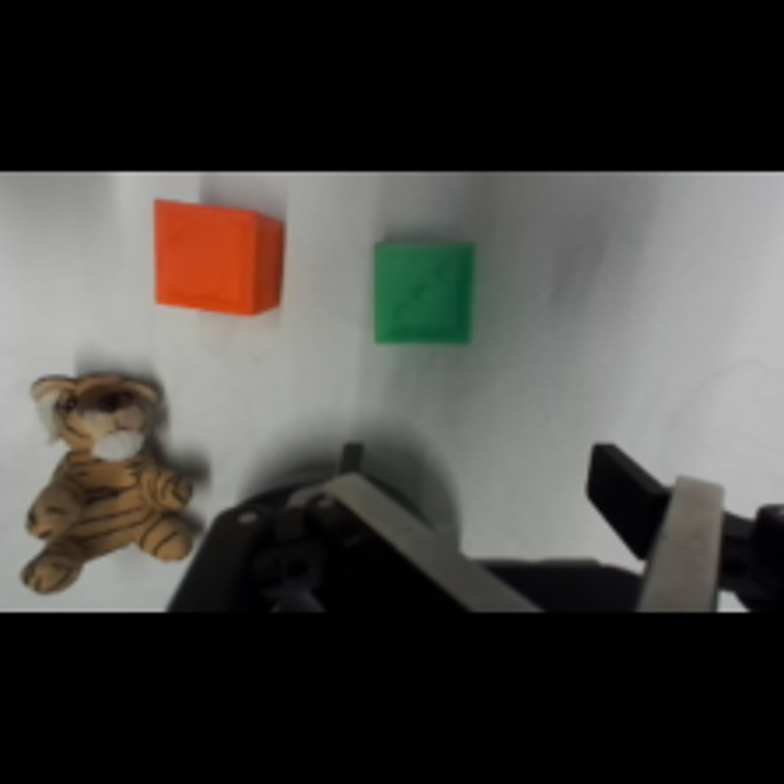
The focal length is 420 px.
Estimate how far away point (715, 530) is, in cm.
9.3
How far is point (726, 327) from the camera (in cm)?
27.2
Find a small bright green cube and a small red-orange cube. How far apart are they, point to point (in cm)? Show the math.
Small bright green cube: pixel (425, 292), depth ≈ 22.1 cm
Small red-orange cube: pixel (218, 257), depth ≈ 22.1 cm
Difference in the image plane ≈ 11.0 cm
Depth difference = 22.1 - 22.1 = 0.0 cm
Total distance = √(difference in the image plane² + depth difference²) = √(11.0² + 0.0²) = 11.0 cm
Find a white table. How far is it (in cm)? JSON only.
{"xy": [596, 246], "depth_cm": 26.2}
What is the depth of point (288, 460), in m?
0.30
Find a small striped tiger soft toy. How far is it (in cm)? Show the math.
Pixel: (103, 481)
Opposite edges: (108, 372), (108, 554)
Size in pixels = 554 - 372 = 182 px
True size ≈ 11.9 cm
Depth = focal length · true size / size in pixels = 420 · 11.9 / 182 = 27.5 cm
